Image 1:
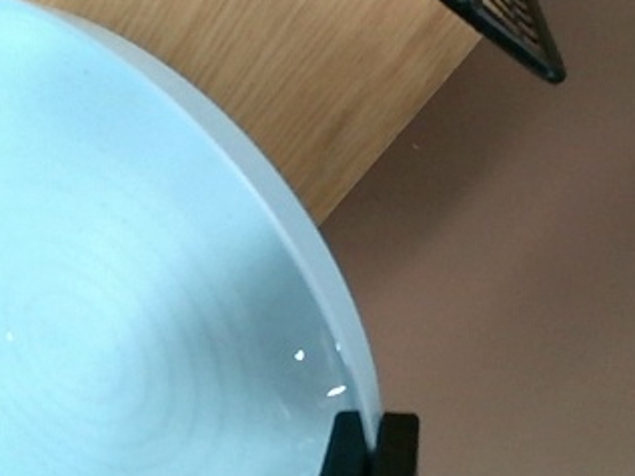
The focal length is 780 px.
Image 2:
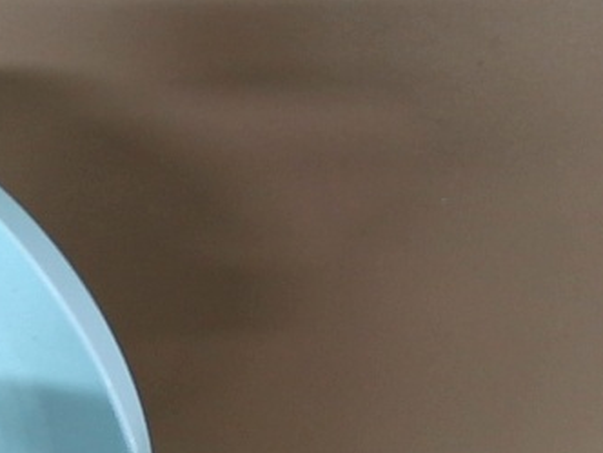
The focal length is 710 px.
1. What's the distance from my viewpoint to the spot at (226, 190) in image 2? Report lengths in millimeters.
263
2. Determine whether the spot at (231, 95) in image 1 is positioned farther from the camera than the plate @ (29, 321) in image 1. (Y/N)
Y
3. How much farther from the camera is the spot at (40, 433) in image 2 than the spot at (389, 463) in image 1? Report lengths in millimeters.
32
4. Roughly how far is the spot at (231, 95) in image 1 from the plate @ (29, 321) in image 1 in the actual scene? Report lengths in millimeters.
103
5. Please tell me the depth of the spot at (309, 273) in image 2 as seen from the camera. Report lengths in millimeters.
280
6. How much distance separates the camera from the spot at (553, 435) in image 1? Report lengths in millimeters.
566
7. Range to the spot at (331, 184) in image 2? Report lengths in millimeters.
266
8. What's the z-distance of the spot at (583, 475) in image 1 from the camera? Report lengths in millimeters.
585
